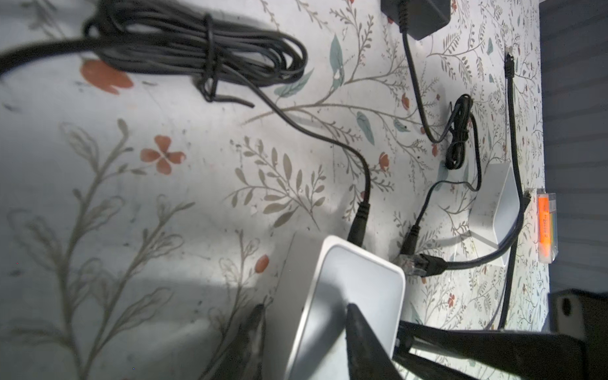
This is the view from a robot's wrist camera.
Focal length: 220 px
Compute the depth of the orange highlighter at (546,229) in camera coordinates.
46.3 cm
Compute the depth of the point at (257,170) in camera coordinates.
9.8 cm
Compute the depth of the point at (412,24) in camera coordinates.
16.4 cm
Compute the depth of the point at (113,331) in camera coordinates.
6.9 cm
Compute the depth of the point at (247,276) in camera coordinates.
9.5 cm
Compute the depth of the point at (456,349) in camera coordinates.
11.6 cm
